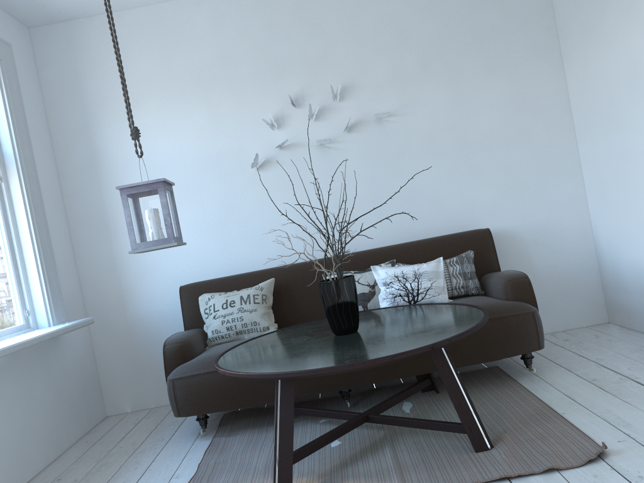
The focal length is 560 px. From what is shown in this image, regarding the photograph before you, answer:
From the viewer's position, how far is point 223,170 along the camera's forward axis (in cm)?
396

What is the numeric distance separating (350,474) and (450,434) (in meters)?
0.52

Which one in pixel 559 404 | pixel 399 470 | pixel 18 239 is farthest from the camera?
pixel 18 239

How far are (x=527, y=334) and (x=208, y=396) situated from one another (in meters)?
1.76

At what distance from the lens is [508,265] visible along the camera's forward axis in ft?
13.0

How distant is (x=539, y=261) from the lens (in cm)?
396

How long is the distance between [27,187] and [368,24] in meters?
2.50

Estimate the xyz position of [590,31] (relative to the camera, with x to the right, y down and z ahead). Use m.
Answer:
(1.68, -1.38, 3.49)

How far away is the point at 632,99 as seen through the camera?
10.5ft

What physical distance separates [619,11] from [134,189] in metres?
2.83

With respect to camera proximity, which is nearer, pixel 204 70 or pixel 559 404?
pixel 559 404

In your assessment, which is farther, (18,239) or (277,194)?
(277,194)

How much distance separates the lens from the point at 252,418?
3244 mm

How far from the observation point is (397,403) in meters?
2.85

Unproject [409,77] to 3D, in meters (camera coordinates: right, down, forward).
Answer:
(0.62, -1.23, 3.93)

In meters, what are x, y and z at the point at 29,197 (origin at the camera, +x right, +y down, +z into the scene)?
(-1.78, -0.33, 3.39)

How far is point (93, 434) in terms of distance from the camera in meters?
3.61

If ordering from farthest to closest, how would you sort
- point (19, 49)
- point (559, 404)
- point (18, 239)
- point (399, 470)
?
point (19, 49)
point (18, 239)
point (559, 404)
point (399, 470)

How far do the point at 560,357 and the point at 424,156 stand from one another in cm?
160

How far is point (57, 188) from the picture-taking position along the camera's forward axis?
3.91m

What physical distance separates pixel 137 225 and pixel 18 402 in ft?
4.15

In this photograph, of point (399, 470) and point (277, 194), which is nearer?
point (399, 470)

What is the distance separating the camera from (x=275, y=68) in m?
3.94
